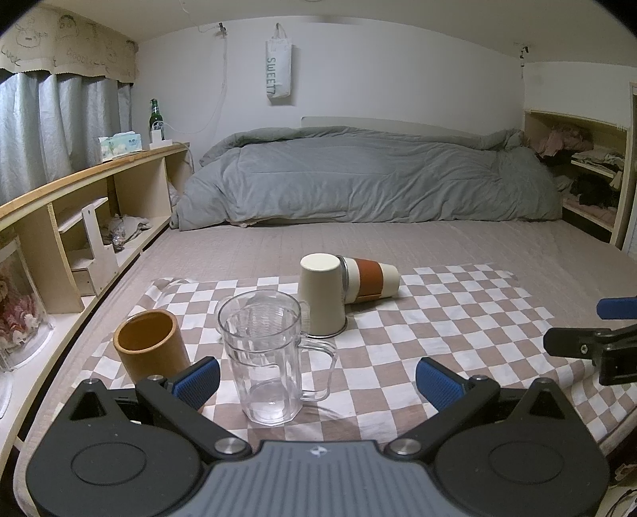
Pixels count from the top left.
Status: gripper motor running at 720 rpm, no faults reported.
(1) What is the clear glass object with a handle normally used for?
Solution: Holding drinks
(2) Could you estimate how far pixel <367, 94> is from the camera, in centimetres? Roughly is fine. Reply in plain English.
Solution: From where the picture was taken, pixel <367, 94> is about 124 centimetres away.
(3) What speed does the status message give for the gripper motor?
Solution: 720 rpm
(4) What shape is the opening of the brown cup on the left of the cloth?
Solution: The opening of the brown cup is round.
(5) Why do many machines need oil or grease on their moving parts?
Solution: It reduces friction and wear between the parts.
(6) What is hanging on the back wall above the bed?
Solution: It is a white bag hanging by its handle.
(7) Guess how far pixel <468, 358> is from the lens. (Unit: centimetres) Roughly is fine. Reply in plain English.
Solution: In camera coordinates, pixel <468, 358> has a depth of 38 centimetres.
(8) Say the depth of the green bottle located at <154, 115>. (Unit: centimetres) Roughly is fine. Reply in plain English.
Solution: From the lens, the green bottle located at <154, 115> is about 109 centimetres away.
